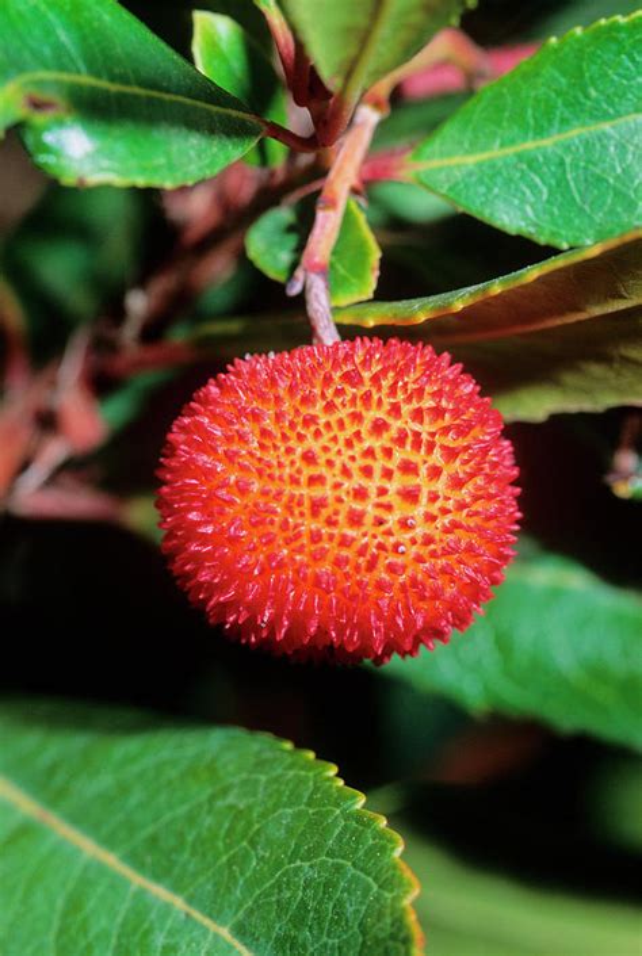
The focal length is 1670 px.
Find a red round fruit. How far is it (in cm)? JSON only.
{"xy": [340, 498], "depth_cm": 10.1}
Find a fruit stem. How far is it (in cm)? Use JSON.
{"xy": [332, 225], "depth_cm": 10.7}
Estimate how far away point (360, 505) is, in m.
0.101
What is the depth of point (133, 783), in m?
0.129
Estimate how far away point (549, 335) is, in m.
0.111
